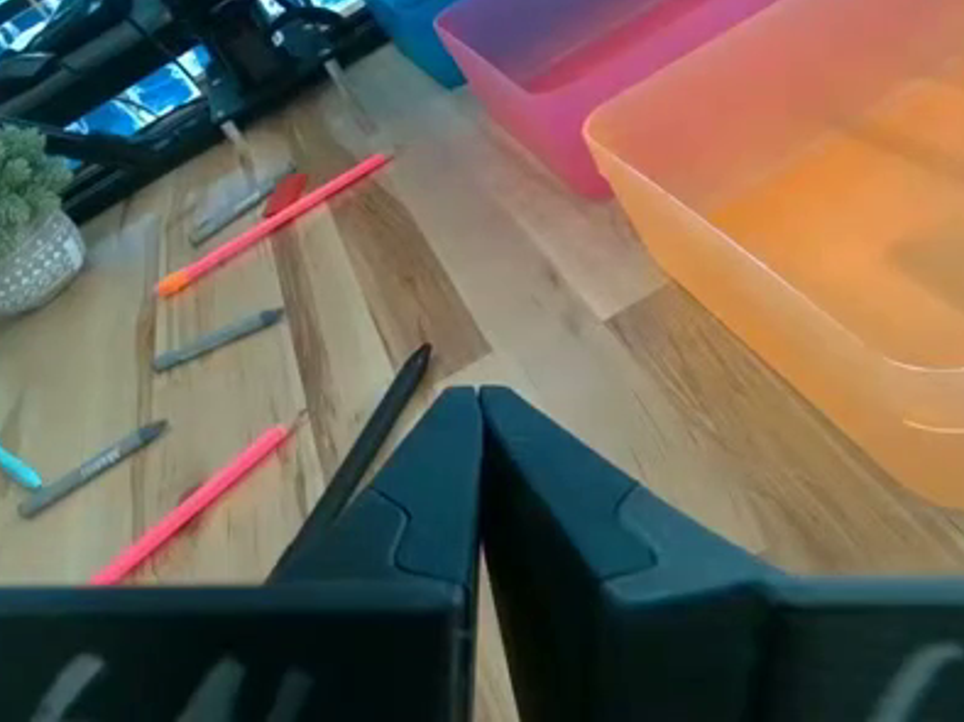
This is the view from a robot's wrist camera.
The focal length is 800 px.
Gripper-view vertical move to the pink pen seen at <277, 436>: down
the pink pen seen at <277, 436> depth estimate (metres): 0.362
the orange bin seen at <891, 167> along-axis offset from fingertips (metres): 0.218
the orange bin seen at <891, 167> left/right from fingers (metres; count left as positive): -0.182
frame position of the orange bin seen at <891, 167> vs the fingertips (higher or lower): higher
